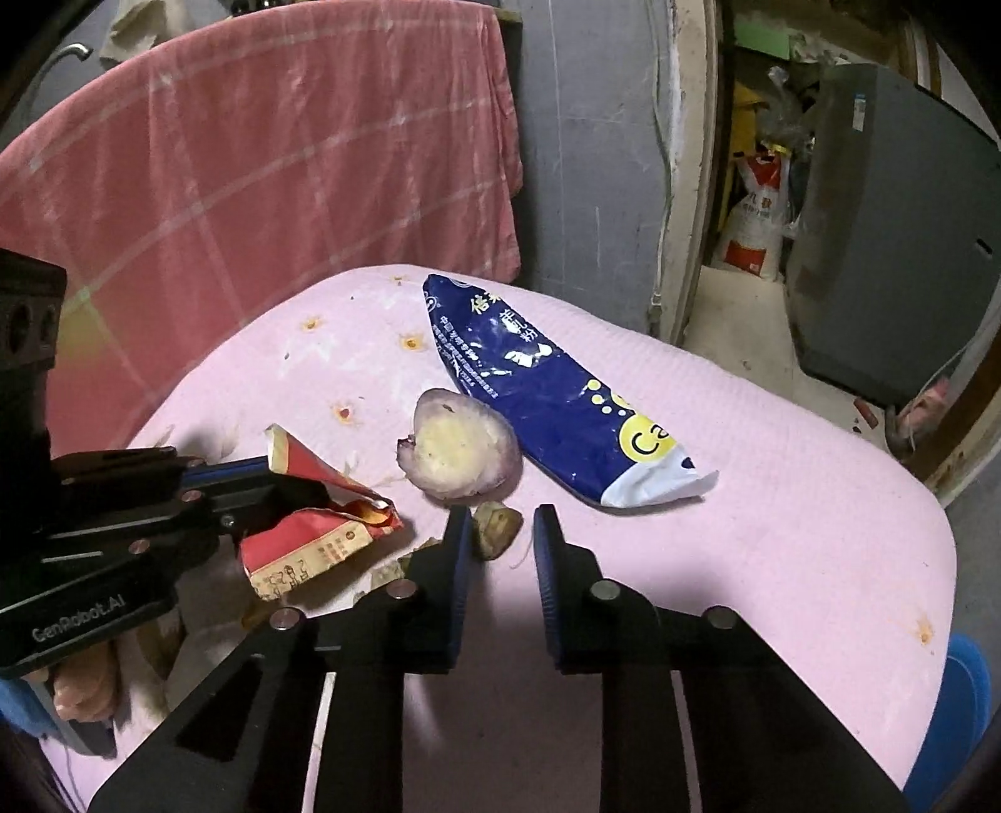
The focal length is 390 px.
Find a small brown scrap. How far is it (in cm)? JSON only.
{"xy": [497, 529], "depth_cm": 12.1}
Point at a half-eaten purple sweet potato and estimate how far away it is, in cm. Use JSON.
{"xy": [459, 444], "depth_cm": 13.8}
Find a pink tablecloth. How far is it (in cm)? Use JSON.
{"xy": [782, 501], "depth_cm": 11.4}
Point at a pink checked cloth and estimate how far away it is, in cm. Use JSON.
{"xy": [249, 157], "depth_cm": 18.9}
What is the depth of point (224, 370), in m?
0.195
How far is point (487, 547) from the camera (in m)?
0.120
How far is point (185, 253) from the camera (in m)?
0.186
